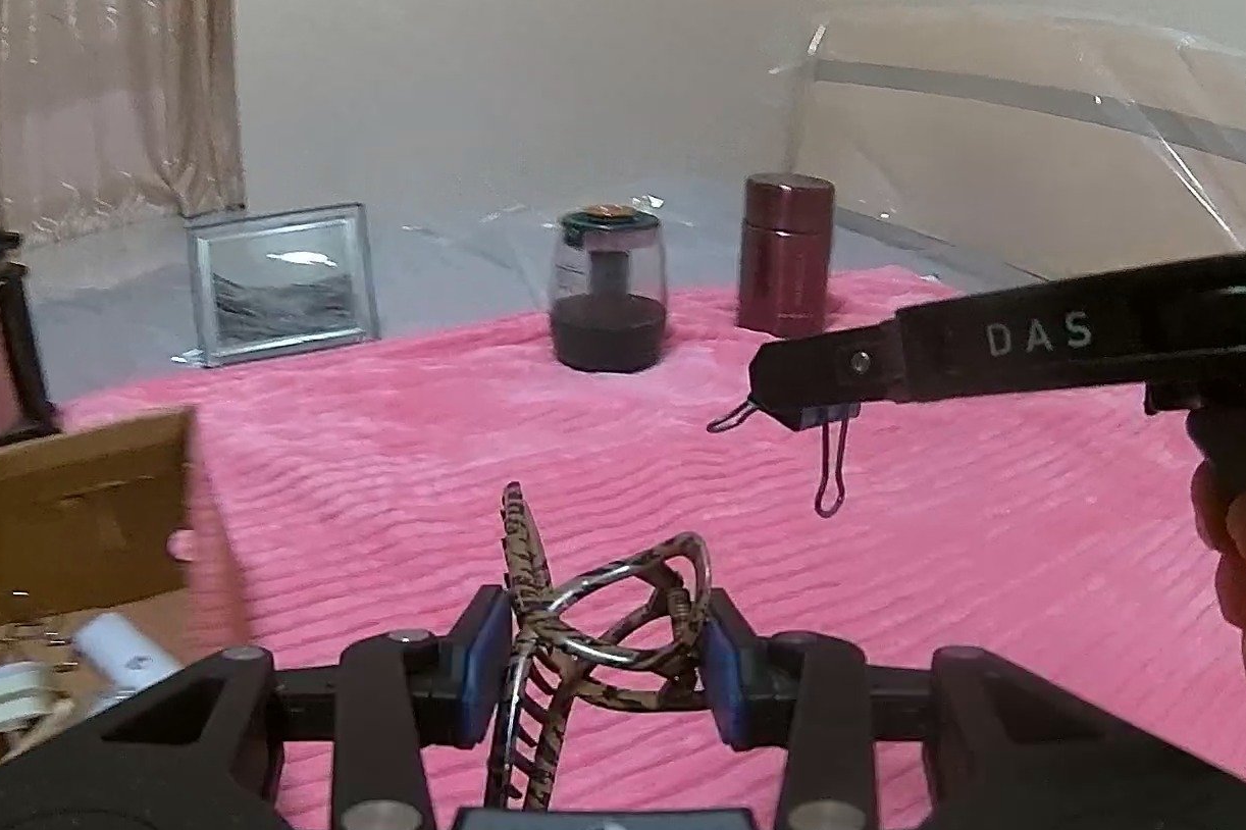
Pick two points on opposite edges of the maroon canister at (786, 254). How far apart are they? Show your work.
Actual size ≈ 10.6 cm
Opposite edges: (741, 251), (829, 258)
Size in the image = √((829 - 741)² + (258 - 251)²) = 88 px
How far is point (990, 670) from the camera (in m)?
0.090
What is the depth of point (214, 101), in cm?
167.0
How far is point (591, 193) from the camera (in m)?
1.540
